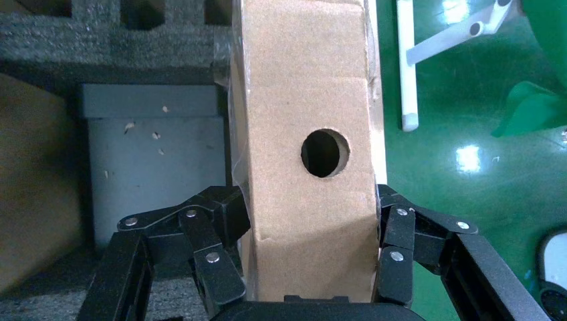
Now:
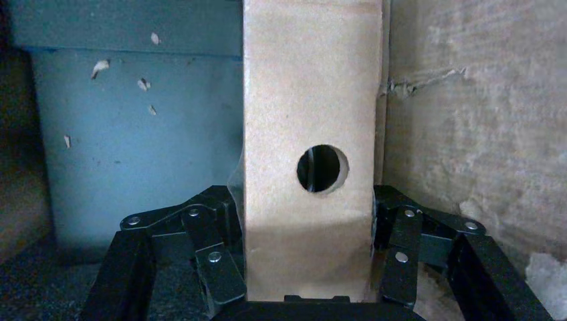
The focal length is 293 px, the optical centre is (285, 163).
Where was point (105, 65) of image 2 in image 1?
[132, 125]
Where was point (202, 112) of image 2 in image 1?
[194, 151]
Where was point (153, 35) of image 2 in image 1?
[164, 107]
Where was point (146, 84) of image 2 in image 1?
[158, 135]
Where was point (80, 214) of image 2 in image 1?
[112, 222]
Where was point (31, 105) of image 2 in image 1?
[85, 152]
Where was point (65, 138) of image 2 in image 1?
[105, 171]
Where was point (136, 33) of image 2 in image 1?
[152, 106]
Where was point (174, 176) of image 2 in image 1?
[175, 195]
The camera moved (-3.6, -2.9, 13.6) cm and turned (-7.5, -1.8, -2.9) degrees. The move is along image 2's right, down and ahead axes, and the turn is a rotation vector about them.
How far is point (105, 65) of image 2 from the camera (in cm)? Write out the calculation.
Same point in image 1: (132, 125)
Lens distortion: small
Without the rotation = (132, 125) rotated by (7.5, 1.8, 2.9) degrees = (143, 78)
Parallax in x = 143 - 105 = 38 px
Pixels from centre = 143 - 285 = -142 px
Depth = (focal length * move right - pixels from centre * move ahead) / parallax = (293 * (-3.6) - (-142) * 13.6) / 38 = (-1054.8 - (-1931.2)) / 38 = 876.4 / 38 = 23.1 cm
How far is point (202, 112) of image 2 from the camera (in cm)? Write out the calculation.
Same point in image 1: (194, 151)
Lens distortion: small
Without the rotation = (194, 151) rotated by (7.5, 1.8, 2.9) degrees = (204, 108)
Parallax in y = 108 - 112 = -4 px, too small to triangulate
Depth by eye ≈ 25.2 cm
